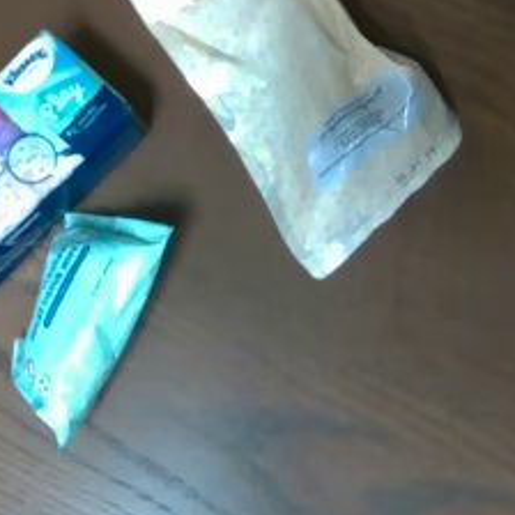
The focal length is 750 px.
To get to the beige pouch seen at <339, 123>, must the teal packet seen at <104, 258> move right or left in the picture?
Answer: right
Is the teal packet seen at <104, 258> narrow enough for fingers limited to a 1 inch opening? True or false?
Answer: false
For moving the teal packet seen at <104, 258> to the beige pouch seen at <339, 123>, state the direction in the image: up or down.
Answer: up
